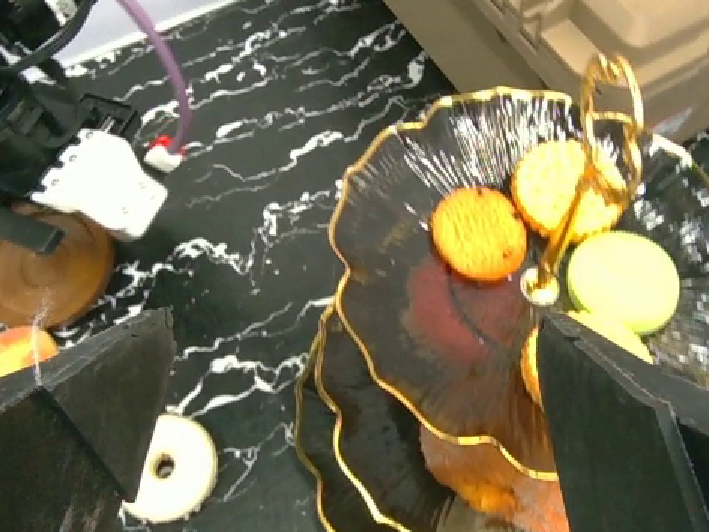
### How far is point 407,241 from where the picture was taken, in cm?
26.6

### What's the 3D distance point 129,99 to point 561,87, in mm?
410

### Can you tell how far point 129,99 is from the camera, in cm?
62.5

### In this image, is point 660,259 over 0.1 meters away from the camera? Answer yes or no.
Yes

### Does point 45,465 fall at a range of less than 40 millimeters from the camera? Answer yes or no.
No

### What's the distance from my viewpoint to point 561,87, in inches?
16.1

